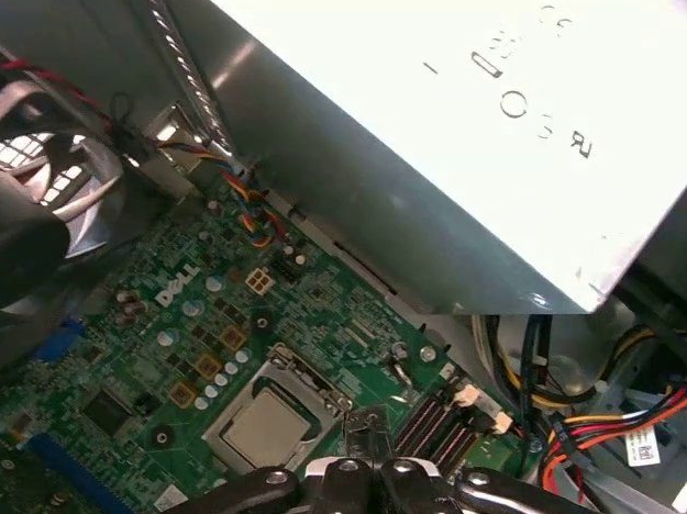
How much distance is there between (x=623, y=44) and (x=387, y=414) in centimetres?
18.2

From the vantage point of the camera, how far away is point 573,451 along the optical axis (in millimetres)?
181

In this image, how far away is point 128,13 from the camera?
136mm

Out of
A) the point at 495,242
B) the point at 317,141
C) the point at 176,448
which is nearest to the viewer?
the point at 495,242

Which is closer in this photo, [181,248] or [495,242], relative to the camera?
[495,242]

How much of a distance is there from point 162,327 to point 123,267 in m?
0.037

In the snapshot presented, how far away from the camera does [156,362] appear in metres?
0.216

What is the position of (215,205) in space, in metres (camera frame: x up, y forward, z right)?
(0.026, 0.219, -0.064)

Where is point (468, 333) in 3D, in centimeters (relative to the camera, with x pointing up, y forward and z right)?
(-4.2, 23.7, 6.9)

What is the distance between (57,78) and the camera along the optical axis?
0.112 metres

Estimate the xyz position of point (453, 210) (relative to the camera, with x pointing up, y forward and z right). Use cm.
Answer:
(1.0, 9.6, 2.4)

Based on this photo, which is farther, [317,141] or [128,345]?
[128,345]

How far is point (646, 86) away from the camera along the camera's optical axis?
98 mm

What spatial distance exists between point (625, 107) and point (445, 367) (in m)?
0.158

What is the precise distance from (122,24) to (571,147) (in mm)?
137

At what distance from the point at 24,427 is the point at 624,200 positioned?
263mm

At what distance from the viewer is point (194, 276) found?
224mm

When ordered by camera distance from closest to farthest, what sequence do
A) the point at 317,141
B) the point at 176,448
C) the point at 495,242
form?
1. the point at 495,242
2. the point at 317,141
3. the point at 176,448

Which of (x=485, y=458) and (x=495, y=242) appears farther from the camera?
(x=485, y=458)

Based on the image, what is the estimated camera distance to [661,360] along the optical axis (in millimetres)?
227

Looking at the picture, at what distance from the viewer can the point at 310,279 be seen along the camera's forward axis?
22.8 cm

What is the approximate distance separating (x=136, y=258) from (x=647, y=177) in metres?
0.216

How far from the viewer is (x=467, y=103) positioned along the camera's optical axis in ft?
0.310
